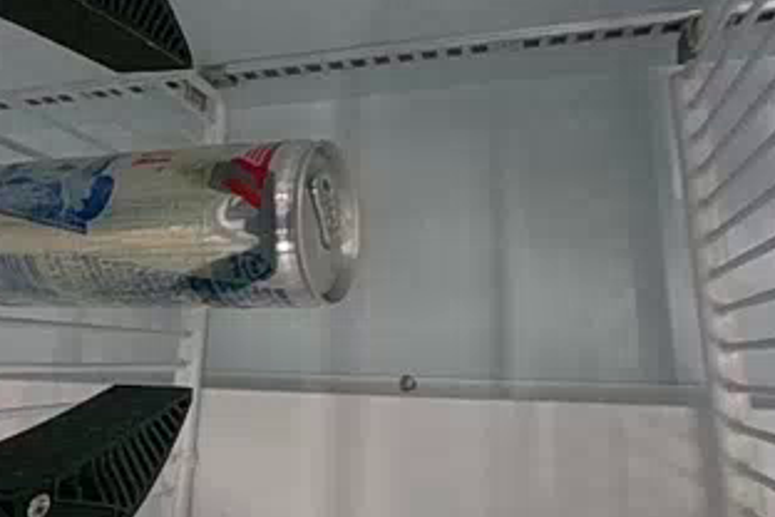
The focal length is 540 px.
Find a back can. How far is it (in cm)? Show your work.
Pixel: (217, 227)
Endpoints: (149, 152), (149, 304)
Size in the image = 304 - 152 = 152 px
Real size ≈ 4.7 cm
Depth = focal length · real size / size in the image = 540 · 4.7 / 152 = 16.7 cm
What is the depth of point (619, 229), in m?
0.298
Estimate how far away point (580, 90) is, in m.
0.314
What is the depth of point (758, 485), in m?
0.222
